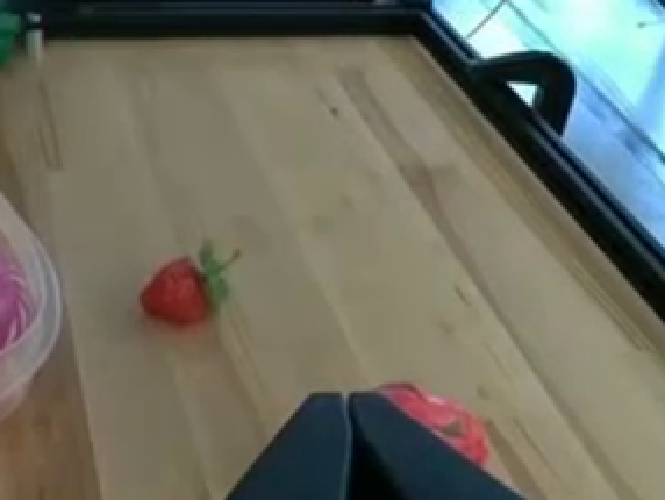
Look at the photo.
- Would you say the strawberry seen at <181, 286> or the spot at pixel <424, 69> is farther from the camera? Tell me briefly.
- The spot at pixel <424, 69>, by depth.
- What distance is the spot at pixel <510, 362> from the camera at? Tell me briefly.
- About 48.4 centimeters from the camera.
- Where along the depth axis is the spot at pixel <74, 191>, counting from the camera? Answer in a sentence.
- That's 54.0 centimeters.
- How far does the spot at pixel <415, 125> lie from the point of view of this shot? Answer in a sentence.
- I'd say 67.8 centimeters.
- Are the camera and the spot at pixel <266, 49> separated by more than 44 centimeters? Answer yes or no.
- Yes
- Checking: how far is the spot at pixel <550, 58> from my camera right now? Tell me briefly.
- 71.6 centimeters or so.
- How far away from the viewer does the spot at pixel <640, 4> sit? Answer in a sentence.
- Its depth is about 386.6 centimeters.
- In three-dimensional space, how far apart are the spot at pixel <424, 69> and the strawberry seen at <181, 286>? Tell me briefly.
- About 37.5 centimeters.
